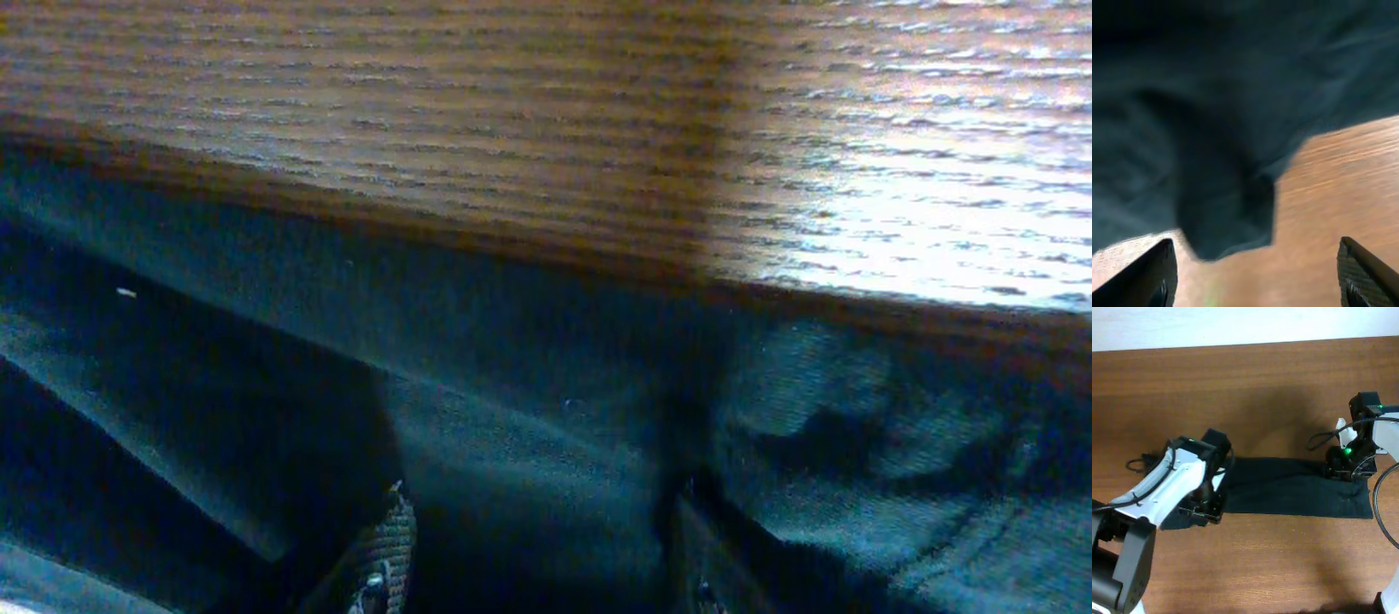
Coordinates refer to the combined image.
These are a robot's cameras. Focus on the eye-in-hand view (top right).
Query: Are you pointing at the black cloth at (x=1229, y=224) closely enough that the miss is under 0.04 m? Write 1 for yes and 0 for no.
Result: 1
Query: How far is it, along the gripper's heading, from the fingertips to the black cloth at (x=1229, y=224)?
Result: 0.033 m
